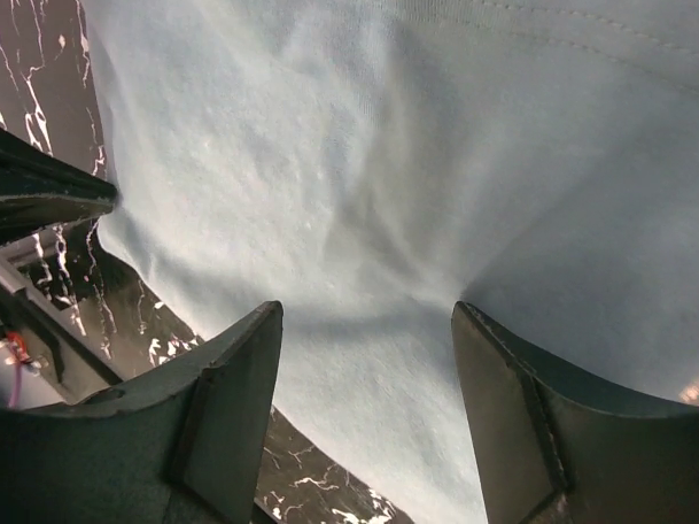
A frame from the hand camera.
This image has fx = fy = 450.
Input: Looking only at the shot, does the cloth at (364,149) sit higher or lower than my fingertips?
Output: higher
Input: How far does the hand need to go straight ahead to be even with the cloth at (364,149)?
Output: approximately 1.4 in
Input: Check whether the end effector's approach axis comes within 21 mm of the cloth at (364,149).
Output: no
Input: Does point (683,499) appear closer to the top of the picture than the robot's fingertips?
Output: no
